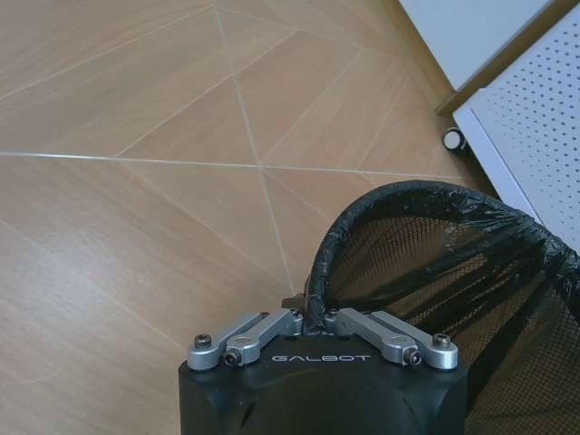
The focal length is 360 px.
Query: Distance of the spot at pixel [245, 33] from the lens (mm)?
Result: 718
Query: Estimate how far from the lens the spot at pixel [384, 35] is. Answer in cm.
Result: 101.2
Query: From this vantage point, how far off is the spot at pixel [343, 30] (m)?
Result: 0.919
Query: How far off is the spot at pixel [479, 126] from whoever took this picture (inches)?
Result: 30.3
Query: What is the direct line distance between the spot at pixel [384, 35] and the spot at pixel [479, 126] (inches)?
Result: 16.9
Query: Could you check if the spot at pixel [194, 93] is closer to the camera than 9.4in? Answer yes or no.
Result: No
